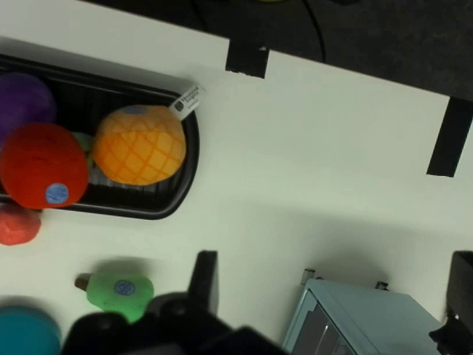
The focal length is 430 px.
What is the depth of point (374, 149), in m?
0.600
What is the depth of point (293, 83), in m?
0.536
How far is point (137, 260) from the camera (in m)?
0.564
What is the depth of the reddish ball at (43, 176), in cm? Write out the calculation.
Real size ≈ 7.8 cm
Edges: (38, 123), (46, 207)
Size in pixels = √((46 − 38)² + (207 − 123)²) = 84 px
Distance from the camera = focal length × real size ÷ size in pixels = 430 × 7.8 ÷ 84 = 39.9 cm
